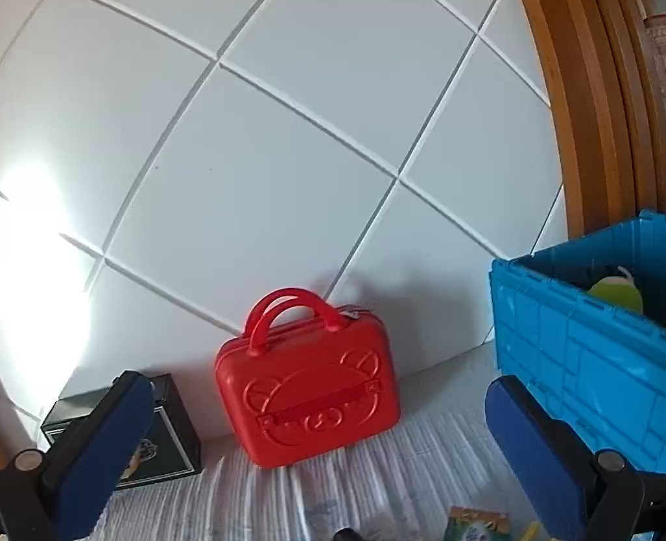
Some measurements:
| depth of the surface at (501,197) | 86.3 centimetres. |
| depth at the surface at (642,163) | 81.1 centimetres. |
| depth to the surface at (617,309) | 33.2 centimetres. |
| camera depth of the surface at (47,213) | 60.3 centimetres. |
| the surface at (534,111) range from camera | 84.7 centimetres. |
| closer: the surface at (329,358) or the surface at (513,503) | The surface at (513,503). |
